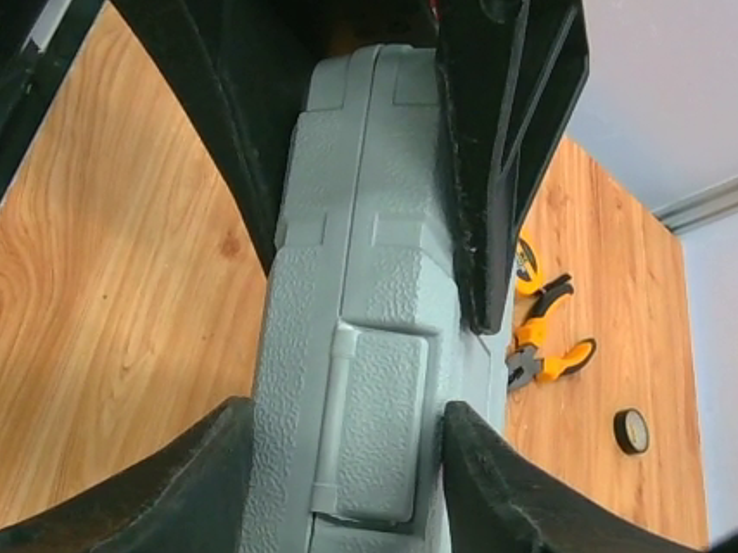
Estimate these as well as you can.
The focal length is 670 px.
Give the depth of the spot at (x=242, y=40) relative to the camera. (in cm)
Somewhere near 16.4 centimetres.

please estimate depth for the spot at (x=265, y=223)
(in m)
Close to 0.172 metres.

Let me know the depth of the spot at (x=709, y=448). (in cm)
That's 73.4 centimetres.

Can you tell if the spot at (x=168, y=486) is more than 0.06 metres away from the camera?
yes

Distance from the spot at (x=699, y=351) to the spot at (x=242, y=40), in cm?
Roughly 78.1 centimetres.

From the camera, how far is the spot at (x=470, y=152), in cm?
About 14.5 centimetres.

